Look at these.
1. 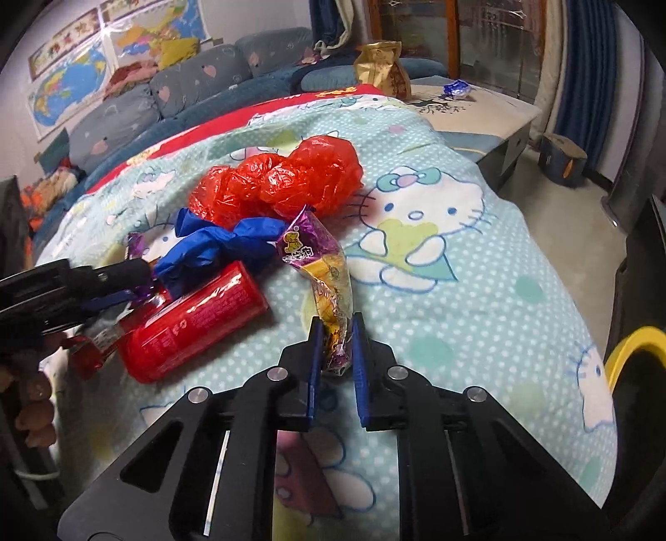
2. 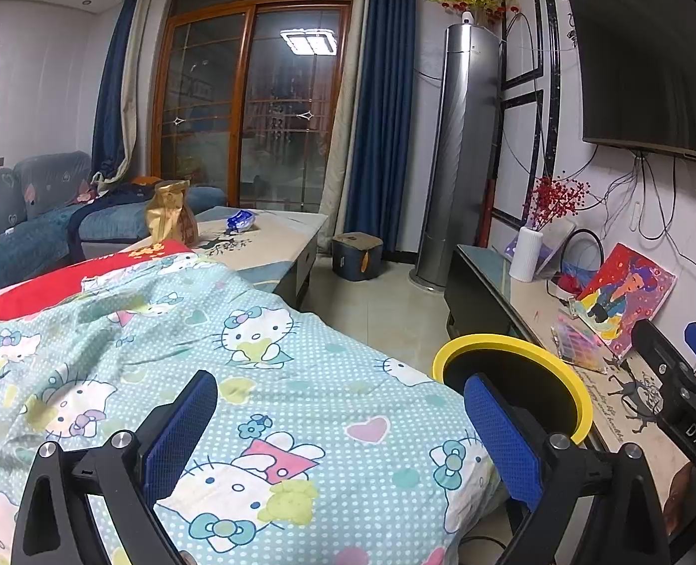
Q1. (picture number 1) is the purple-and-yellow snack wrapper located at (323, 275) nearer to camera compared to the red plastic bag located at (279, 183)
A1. yes

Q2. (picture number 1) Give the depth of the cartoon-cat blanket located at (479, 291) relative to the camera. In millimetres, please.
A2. The distance between the lens and the cartoon-cat blanket located at (479, 291) is 123 millimetres.

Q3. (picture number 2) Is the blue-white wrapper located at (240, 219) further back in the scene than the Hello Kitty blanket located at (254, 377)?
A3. yes

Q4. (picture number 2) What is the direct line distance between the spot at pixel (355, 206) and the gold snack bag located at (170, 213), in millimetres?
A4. Measured point to point, the spot at pixel (355, 206) and the gold snack bag located at (170, 213) are 1373 millimetres apart.

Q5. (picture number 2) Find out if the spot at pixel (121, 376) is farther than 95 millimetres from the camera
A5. yes

